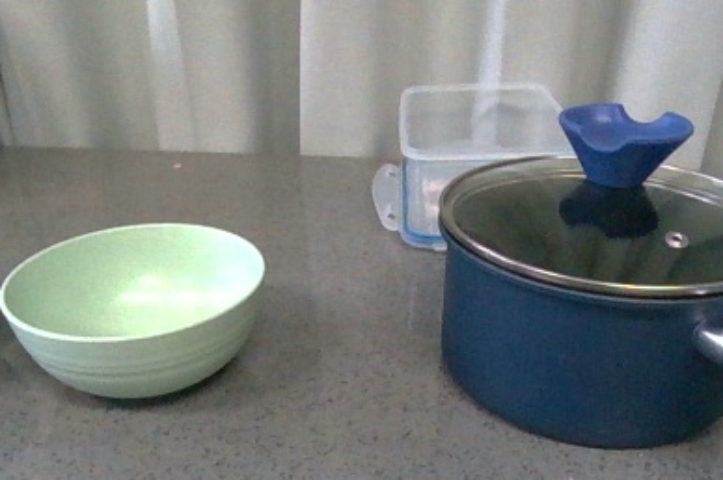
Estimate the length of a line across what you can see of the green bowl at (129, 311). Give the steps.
True size ≈ 12.4 cm
Edge pixels: (2, 310), (258, 310)
Apparent size = 258 - 2 = 256 px
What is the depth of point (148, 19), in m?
0.706
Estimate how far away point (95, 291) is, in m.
0.431
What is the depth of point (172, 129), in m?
0.762
